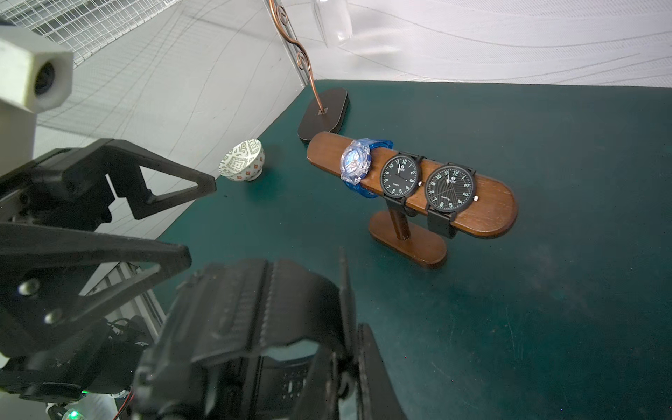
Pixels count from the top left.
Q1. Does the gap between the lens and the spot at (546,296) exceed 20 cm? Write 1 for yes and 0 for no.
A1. 1

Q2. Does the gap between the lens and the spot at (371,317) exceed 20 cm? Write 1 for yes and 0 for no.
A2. 1

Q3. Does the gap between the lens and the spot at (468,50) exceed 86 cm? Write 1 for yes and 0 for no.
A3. 0

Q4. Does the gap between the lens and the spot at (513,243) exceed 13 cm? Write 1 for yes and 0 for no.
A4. 1

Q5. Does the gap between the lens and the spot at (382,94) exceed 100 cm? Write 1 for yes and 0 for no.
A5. 0

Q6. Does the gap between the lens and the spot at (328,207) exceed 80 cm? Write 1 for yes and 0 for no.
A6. 0

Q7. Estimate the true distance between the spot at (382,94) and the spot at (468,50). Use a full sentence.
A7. The Euclidean distance from the spot at (382,94) to the spot at (468,50) measures 21.3 cm.

